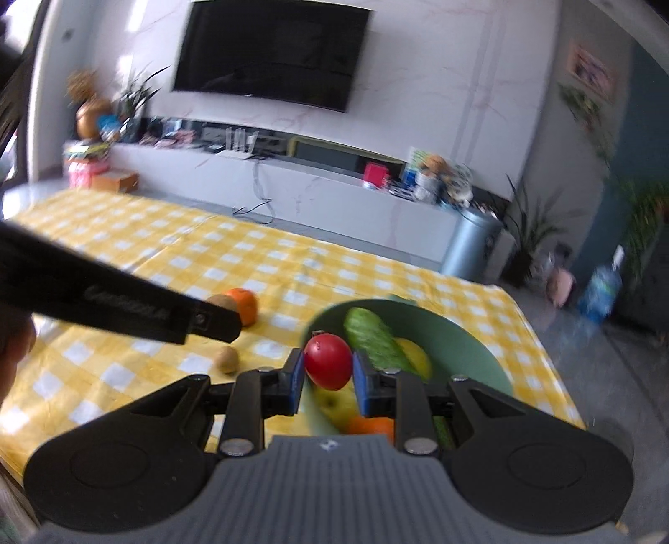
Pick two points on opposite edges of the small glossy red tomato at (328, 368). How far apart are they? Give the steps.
True span ≈ 2.6 cm
Edges: (328, 333), (328, 390)
Apparent span = 390 - 333 = 57 px
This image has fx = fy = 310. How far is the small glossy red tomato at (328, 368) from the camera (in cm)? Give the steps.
Distance from the camera = focal length × true span / apparent span = 310 × 2.6 / 57 = 14.1 cm
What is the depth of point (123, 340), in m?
0.279
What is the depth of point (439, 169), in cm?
170.4
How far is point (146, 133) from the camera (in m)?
1.864
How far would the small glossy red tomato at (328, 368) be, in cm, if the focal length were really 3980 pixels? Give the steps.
Distance from the camera = focal length × true span / apparent span = 3980 × 2.6 / 57 = 181.5 cm
